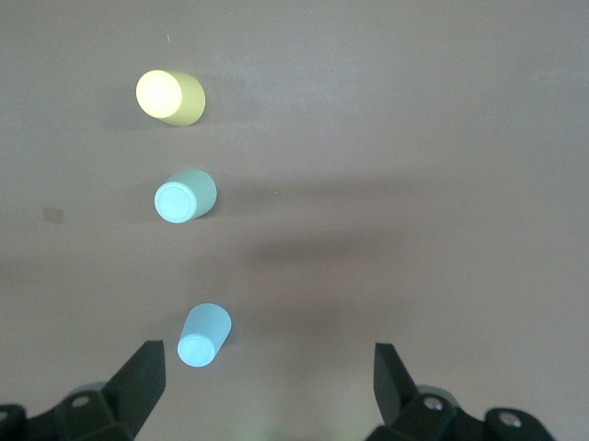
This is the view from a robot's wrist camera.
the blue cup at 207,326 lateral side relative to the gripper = left
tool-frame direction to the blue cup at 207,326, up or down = down
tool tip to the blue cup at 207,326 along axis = 36.4 cm
